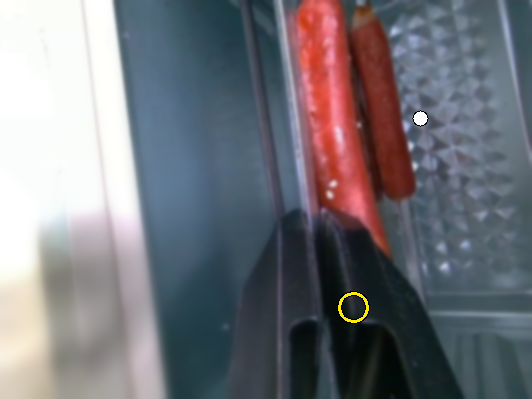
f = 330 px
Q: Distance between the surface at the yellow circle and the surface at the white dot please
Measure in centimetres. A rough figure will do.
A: approximately 18 centimetres
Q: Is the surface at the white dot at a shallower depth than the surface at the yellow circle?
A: no
